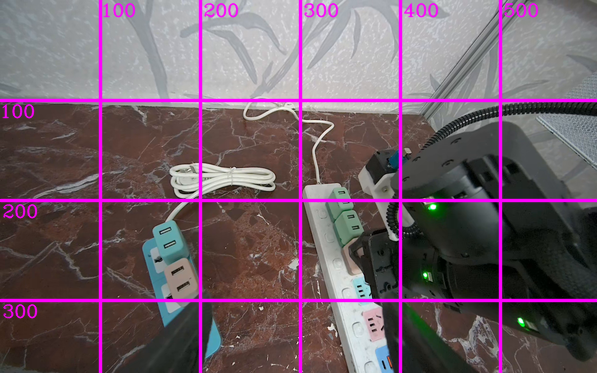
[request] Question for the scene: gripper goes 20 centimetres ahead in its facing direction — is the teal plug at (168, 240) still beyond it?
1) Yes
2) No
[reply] 2
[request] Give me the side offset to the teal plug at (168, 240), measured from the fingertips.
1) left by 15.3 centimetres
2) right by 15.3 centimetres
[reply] 1
